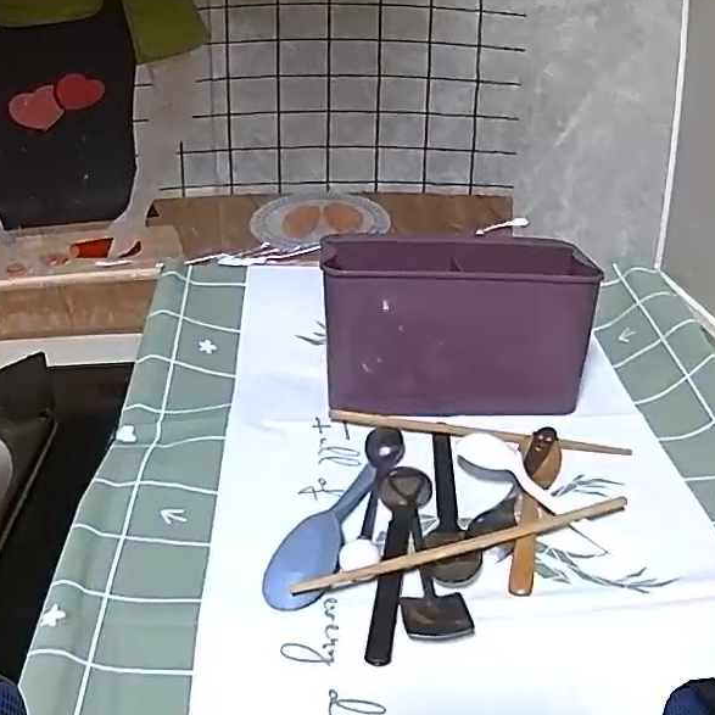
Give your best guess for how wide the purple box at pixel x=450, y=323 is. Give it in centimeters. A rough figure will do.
About 18 centimeters, judging by the image.

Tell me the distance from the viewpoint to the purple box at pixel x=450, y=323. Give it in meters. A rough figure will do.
Depth: 0.48 meters.

